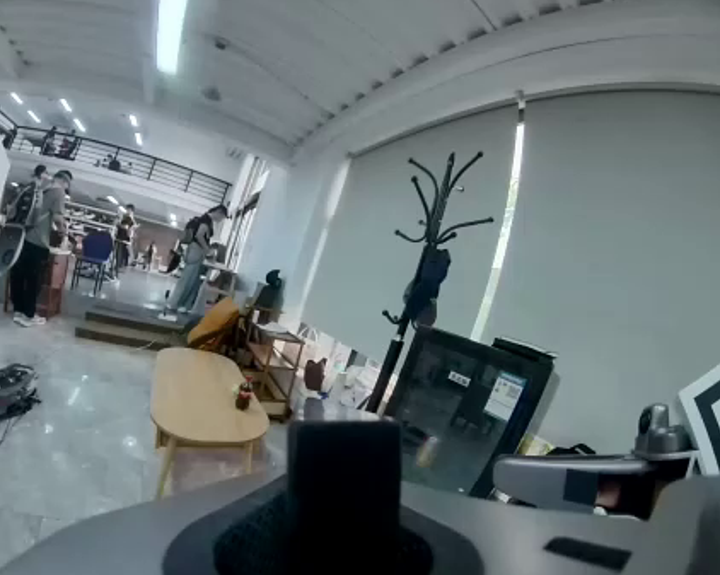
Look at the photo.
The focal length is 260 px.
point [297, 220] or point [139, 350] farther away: Point [297, 220].
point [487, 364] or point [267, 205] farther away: Point [267, 205].
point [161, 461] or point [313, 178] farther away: Point [313, 178].
